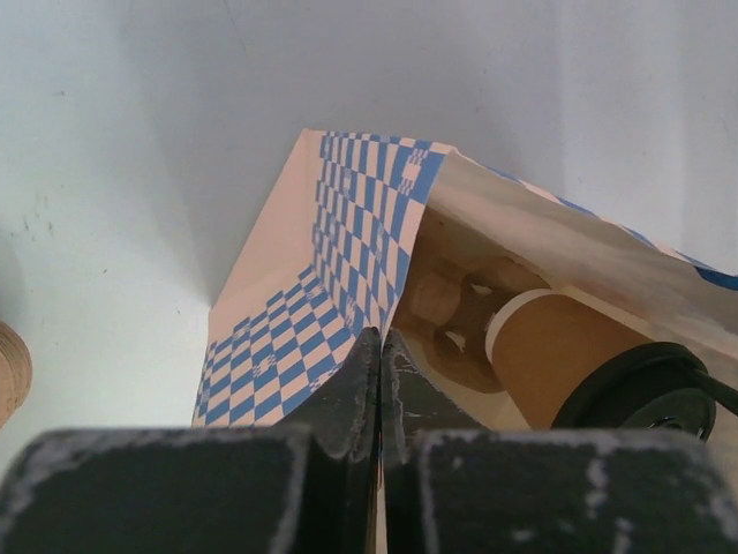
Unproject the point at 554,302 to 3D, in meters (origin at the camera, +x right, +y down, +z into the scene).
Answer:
(0.103, 0.014, 0.271)

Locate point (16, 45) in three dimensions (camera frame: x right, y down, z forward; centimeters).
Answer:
(-22.0, -14.4, 31.5)

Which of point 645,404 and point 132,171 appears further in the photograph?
point 132,171

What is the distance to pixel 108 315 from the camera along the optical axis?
14.00 inches

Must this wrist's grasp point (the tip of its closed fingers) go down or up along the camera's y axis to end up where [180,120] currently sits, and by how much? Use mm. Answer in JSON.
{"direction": "up", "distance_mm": 126}

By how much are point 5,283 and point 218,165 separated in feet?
0.524

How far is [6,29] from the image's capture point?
1.023 feet

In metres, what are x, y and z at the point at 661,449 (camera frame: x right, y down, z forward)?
(0.020, 0.012, 0.032)

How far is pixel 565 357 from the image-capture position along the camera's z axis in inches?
9.04

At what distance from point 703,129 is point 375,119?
0.336m

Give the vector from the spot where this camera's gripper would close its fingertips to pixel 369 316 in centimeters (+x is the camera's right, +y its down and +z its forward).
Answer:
(-0.4, -0.6, 0.9)

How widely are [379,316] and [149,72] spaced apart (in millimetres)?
285

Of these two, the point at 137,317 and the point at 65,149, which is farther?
the point at 137,317

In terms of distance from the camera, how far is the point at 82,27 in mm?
322

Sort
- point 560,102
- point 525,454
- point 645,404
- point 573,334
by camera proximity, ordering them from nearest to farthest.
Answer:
1. point 525,454
2. point 645,404
3. point 573,334
4. point 560,102

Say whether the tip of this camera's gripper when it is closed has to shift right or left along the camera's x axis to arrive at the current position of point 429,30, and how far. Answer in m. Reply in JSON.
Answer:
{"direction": "right", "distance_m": 0.043}

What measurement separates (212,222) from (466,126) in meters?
0.215

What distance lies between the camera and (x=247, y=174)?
14.38 inches

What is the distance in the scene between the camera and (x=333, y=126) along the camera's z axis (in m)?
0.376

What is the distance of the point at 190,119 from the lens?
349 millimetres

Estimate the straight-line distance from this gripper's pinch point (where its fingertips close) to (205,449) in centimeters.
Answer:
11.7

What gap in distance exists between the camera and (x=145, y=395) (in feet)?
1.220

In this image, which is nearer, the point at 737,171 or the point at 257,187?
the point at 257,187

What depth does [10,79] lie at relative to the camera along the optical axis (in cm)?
31.7

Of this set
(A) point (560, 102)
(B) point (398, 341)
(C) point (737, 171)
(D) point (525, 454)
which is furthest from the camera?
(C) point (737, 171)

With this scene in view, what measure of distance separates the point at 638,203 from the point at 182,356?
1.404 feet

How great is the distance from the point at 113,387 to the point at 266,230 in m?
0.159
